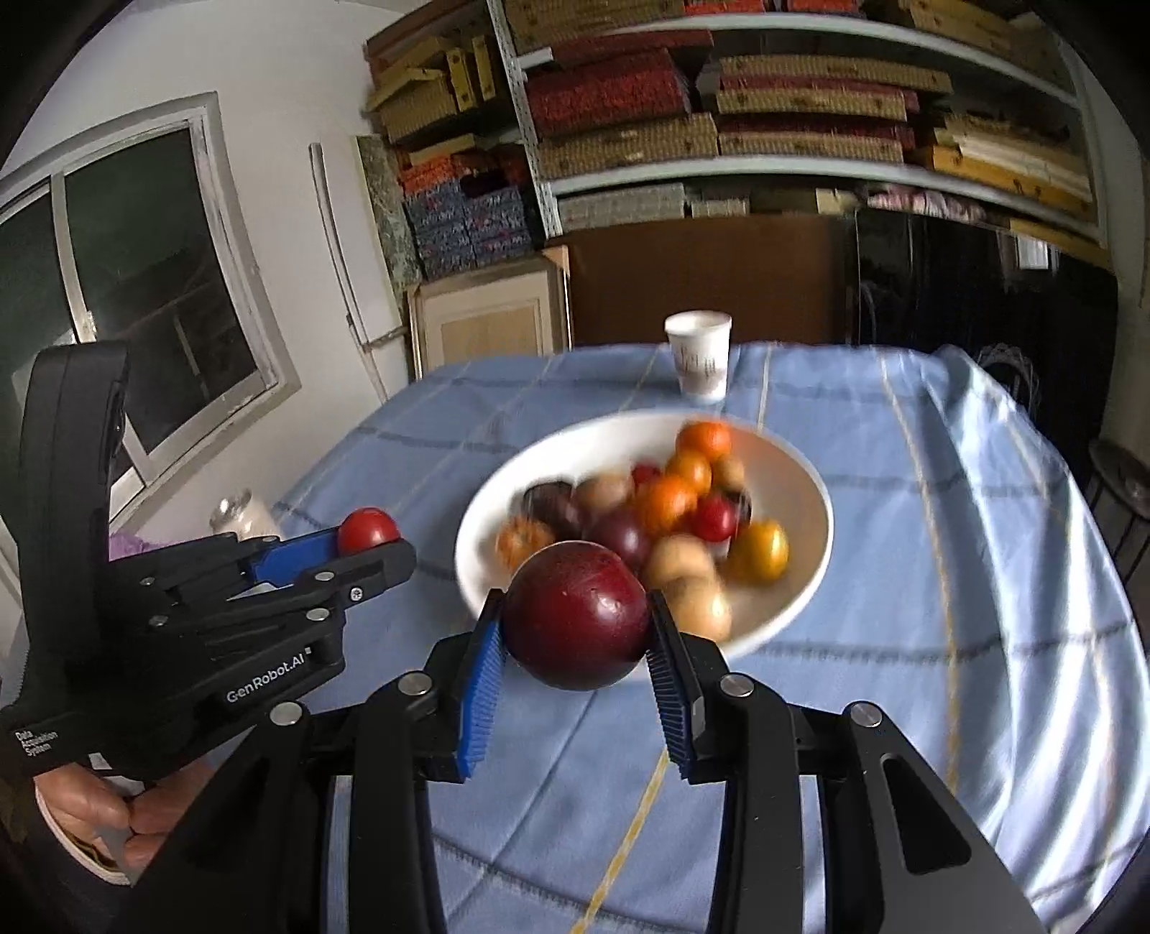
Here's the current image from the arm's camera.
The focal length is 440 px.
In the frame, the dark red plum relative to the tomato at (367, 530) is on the right.
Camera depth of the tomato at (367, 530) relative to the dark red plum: farther.
